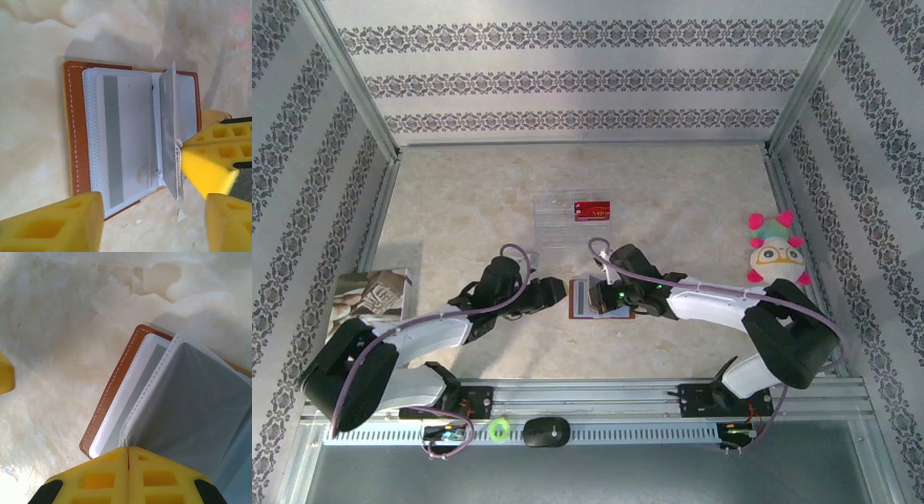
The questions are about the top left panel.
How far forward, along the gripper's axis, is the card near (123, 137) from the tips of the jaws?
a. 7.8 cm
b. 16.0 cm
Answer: a
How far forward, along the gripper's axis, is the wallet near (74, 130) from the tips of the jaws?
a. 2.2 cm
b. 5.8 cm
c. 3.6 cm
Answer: b
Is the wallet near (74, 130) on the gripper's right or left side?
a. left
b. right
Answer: a
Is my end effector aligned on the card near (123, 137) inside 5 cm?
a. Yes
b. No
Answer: a
